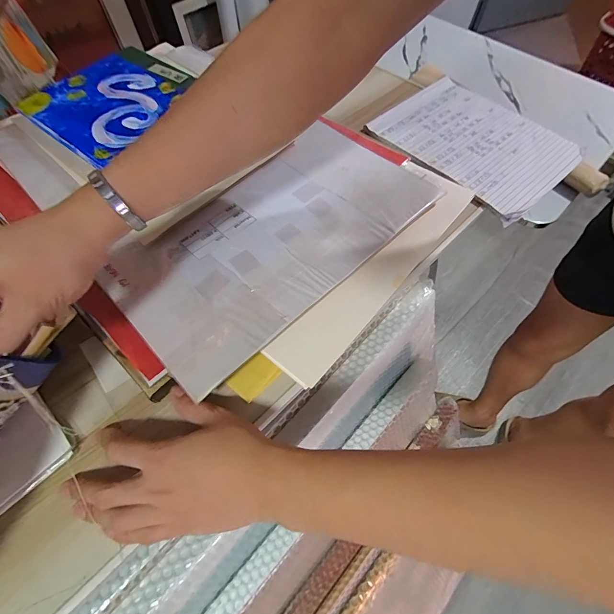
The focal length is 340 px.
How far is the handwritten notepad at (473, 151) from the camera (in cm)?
50.1
